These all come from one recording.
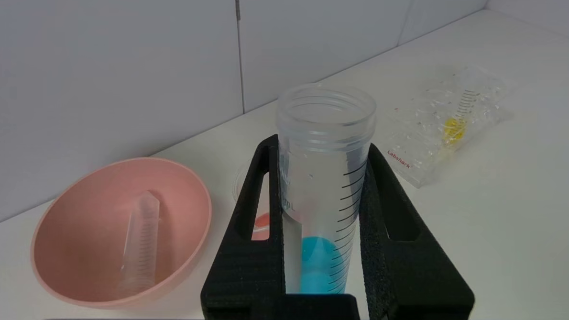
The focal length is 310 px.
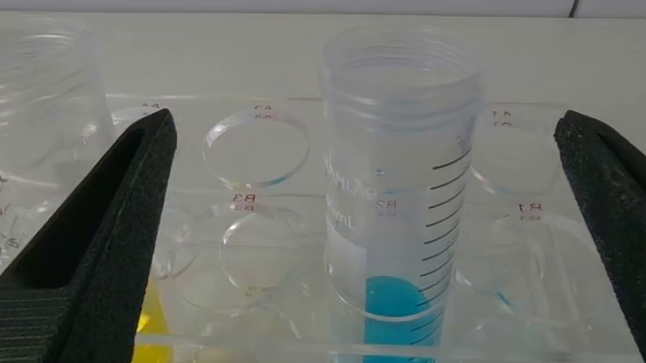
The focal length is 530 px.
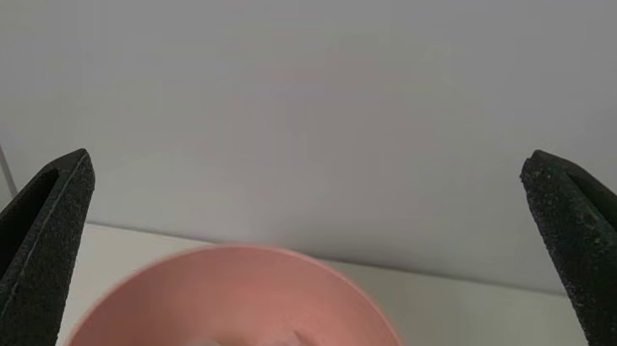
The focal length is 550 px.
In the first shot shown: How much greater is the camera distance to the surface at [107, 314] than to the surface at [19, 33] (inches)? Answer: about 1.8 inches
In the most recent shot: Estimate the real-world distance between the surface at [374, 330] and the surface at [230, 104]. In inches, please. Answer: about 5.6 inches
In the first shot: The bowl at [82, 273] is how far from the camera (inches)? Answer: about 11.5 inches
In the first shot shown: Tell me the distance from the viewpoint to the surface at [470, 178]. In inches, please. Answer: about 17.0 inches
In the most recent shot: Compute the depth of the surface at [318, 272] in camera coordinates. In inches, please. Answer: about 10.7 inches
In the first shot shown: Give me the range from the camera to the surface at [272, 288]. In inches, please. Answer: about 2.7 inches
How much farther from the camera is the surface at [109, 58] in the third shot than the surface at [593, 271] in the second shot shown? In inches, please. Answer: 3.3 inches
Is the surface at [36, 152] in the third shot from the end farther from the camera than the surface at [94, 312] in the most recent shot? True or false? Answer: true
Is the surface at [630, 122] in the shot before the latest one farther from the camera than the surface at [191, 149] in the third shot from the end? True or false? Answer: false
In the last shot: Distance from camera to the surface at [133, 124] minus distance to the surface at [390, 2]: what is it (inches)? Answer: about 2.5 inches
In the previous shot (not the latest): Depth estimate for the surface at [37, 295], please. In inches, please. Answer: about 2.9 inches
